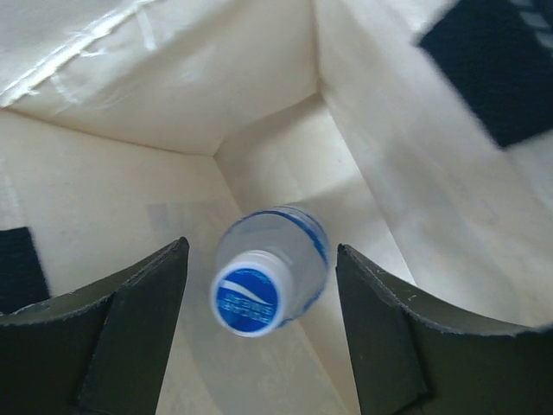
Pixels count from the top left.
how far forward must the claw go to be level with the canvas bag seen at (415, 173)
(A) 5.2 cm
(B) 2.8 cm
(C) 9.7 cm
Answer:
(A) 5.2 cm
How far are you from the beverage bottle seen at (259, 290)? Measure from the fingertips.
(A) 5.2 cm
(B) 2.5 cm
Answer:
(B) 2.5 cm
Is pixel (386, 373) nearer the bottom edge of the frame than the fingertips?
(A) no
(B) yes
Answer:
(B) yes
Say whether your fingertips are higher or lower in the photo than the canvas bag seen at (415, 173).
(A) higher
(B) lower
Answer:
(B) lower
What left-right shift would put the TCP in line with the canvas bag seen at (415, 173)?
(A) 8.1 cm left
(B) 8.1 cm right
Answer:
(B) 8.1 cm right
